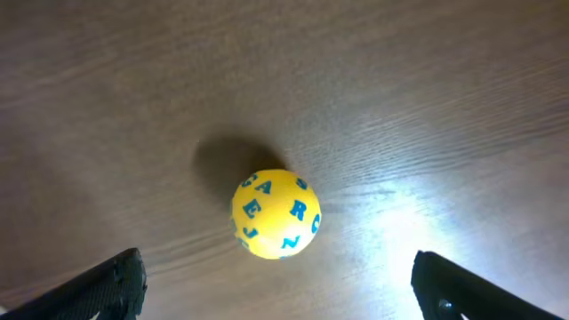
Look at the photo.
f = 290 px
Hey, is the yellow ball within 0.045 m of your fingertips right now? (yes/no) No.
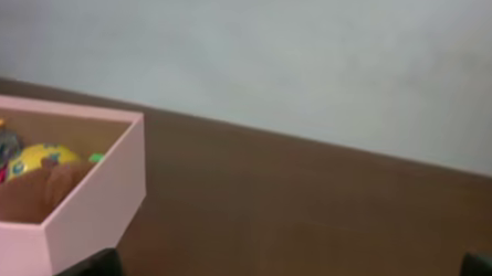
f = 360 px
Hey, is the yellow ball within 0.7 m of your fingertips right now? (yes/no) Yes.
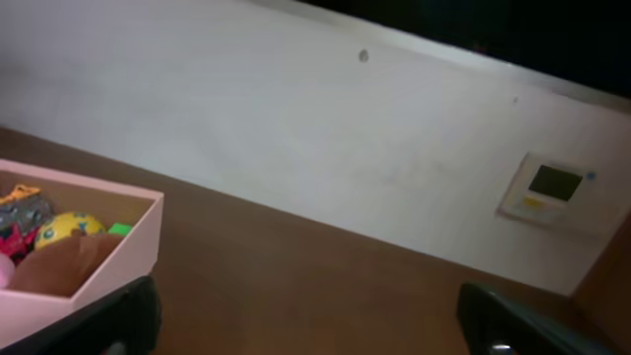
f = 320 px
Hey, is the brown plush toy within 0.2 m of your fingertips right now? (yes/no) No.
